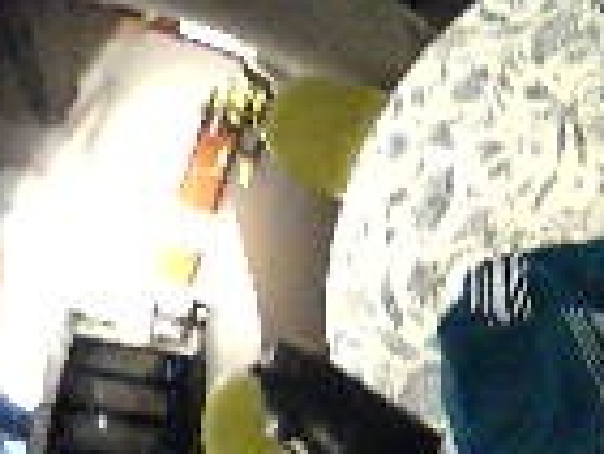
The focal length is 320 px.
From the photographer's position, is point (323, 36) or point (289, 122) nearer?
point (289, 122)

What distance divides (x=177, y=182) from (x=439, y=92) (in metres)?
5.149

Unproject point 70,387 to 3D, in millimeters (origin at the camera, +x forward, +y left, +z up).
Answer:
(3056, 2833, -1807)

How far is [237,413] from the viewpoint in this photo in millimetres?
957

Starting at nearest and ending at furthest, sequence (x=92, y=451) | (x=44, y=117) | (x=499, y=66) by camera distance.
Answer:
1. (x=499, y=66)
2. (x=44, y=117)
3. (x=92, y=451)

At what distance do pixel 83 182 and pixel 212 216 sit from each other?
215.0cm

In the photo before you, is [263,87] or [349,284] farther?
[263,87]

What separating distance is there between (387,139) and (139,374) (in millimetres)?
4245

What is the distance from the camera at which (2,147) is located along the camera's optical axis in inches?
66.15

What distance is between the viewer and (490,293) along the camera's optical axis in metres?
0.358

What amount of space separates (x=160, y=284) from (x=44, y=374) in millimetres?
2263

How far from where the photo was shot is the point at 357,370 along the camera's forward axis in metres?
0.531

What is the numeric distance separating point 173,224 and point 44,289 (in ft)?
7.386

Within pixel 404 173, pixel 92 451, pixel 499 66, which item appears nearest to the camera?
pixel 499 66

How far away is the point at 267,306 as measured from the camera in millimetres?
2933

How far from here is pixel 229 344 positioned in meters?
3.323

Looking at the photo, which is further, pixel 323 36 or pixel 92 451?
pixel 92 451

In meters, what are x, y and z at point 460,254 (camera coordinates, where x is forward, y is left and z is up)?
(0.450, -0.227, -0.031)

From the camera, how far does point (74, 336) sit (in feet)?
11.369

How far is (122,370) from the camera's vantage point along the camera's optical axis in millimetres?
3552

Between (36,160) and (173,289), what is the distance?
120.26 inches

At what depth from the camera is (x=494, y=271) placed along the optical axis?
371 millimetres

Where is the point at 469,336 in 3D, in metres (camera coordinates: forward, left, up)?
(0.340, -0.195, -0.115)
